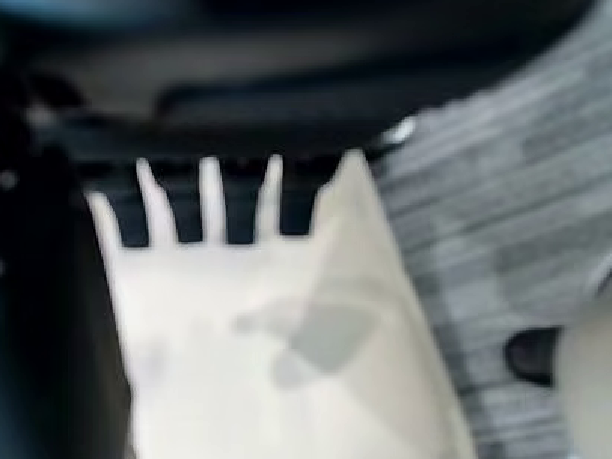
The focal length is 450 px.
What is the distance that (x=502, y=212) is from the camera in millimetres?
673

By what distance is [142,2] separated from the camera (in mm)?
43

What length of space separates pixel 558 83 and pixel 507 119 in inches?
2.94

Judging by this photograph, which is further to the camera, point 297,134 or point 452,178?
point 452,178

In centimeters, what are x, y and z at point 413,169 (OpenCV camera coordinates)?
(16.2, -9.2, 74.0)

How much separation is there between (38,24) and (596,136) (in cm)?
73.5

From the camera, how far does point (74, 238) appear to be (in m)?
0.056

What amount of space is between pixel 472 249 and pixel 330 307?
0.472m

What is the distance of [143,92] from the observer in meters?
0.053

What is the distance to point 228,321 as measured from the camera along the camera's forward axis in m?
0.263

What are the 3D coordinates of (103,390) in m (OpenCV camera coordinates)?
(-0.030, 0.024, 0.063)

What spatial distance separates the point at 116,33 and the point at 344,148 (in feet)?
0.145

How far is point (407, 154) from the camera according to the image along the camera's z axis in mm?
750

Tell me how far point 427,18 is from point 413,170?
706 millimetres

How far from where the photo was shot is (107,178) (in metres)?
0.109

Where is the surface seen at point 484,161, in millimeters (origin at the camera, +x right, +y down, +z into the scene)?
(249, -96, 700)

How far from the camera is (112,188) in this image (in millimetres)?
115

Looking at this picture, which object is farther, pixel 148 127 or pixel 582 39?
pixel 582 39

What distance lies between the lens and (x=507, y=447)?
603 mm

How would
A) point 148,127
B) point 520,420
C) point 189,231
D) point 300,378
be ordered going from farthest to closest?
1. point 520,420
2. point 300,378
3. point 189,231
4. point 148,127

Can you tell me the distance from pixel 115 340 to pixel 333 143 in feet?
0.160

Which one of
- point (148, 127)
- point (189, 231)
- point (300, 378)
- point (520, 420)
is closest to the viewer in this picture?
point (148, 127)

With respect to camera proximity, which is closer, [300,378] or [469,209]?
[300,378]
